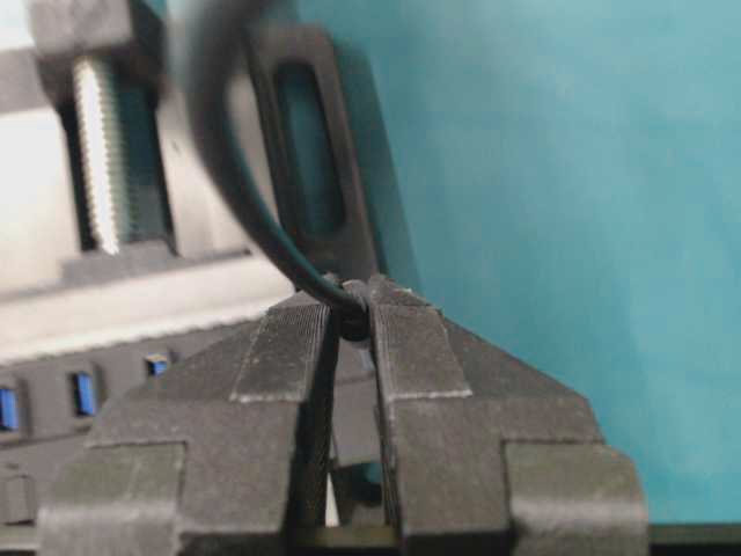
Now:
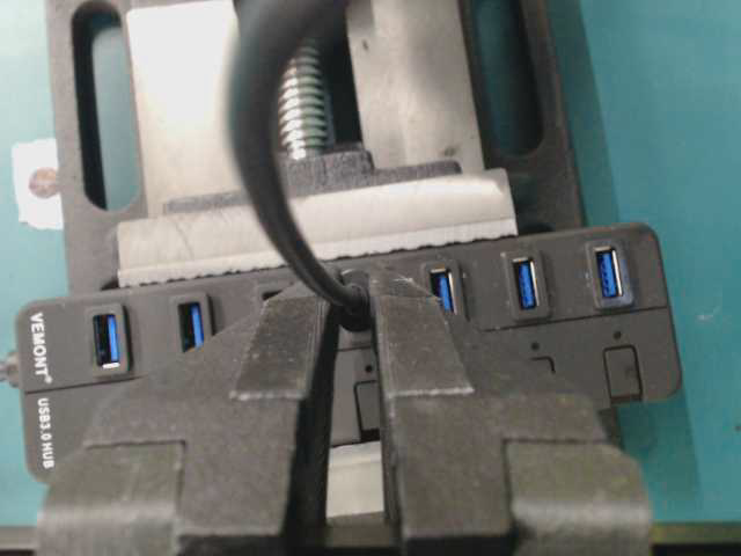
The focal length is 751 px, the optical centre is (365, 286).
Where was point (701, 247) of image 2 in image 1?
[495, 309]
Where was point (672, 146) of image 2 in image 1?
[464, 222]
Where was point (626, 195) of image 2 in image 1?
[427, 267]
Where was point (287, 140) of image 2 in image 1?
[100, 240]
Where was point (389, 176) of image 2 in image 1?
[188, 263]
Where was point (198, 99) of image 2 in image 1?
[23, 202]
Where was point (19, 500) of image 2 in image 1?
out of view
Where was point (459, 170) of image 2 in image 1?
[249, 253]
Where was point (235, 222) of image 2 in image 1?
[46, 312]
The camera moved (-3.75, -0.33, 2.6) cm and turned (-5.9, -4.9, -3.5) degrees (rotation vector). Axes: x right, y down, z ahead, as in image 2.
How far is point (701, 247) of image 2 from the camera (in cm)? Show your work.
In image 1: (495, 309)
Lens distortion: small
Without the rotation = (495, 309) rotated by (5.9, 4.9, 3.5) degrees = (563, 241)
Disparity in x = 563 - 701 = -138 px
Pixels from centre = 563 - 365 = 198 px
Depth = (focal length * move right - pixels from centre * move ahead) / disparity = (751 * (-3.75) - 198 * 2.6) / (-138) = (-2816.25 - 514.8) / (-138) = -3331.05 / (-138) = 24.1 cm
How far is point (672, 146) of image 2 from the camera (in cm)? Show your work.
In image 1: (464, 222)
Lens distortion: small
Without the rotation = (464, 222) rotated by (5.9, 4.9, 3.5) degrees = (538, 150)
Disparity in x = 538 - 672 = -134 px
Pixels from centre = 538 - 365 = 173 px
Depth = (focal length * move right - pixels from centre * move ahead) / disparity = (751 * (-3.75) - 173 * 2.6) / (-134) = (-2816.25 - 449.8) / (-134) = -3266.05 / (-134) = 24.4 cm
